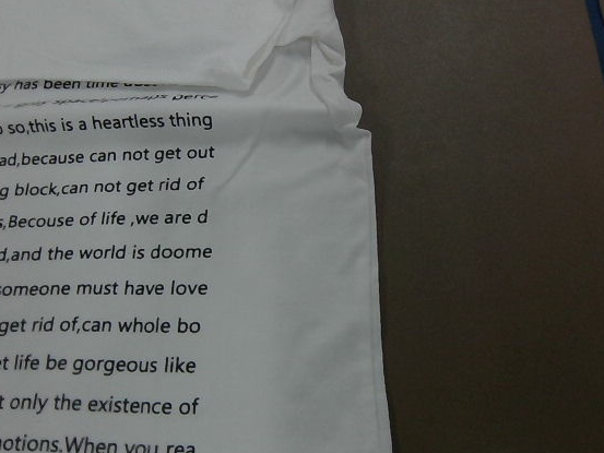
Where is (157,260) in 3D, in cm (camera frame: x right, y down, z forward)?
(-8.9, 2.1, 31.4)

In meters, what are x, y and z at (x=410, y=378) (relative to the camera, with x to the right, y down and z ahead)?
(0.059, 0.083, 0.277)

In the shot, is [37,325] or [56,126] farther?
[56,126]

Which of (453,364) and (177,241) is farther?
(177,241)

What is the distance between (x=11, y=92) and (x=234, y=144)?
17.7 cm

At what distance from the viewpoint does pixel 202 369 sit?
292 mm

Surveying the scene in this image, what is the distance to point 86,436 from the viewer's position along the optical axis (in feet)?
0.950

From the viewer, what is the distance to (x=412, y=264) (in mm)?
294

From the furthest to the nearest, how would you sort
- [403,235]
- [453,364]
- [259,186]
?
[259,186] > [403,235] > [453,364]

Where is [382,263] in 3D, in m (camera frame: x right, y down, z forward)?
(0.047, 0.022, 0.297)

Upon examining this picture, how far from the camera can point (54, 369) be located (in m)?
0.303

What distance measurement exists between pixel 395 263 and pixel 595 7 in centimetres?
21.8

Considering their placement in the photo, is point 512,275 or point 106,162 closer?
point 512,275

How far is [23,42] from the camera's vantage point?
37.5cm

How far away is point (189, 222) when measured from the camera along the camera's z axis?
12.56 inches

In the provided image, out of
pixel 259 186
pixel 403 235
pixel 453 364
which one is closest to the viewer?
pixel 453 364

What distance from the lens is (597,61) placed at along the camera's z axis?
12.40 inches

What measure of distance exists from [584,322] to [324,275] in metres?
0.143

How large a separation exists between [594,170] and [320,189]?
0.162 m

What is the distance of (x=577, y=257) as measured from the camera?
0.284m

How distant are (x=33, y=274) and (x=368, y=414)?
22.4 centimetres

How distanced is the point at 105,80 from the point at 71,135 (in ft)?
0.158

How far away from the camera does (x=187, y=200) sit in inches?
12.74
